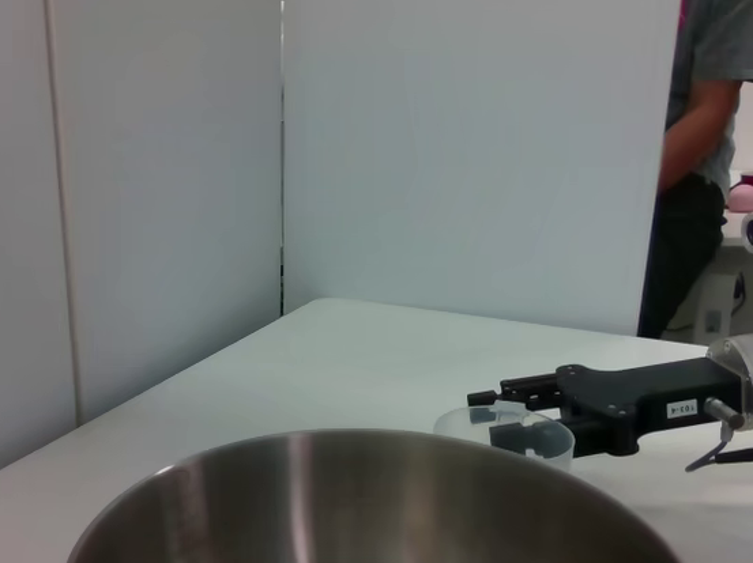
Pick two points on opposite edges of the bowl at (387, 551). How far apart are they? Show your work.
Physical size ~ 21.4 cm
Opposite edges: (81, 537), (659, 537)
Size in pixels = 659 - 81 = 578 px
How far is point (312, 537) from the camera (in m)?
0.380
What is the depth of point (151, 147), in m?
0.680
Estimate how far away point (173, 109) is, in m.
0.704
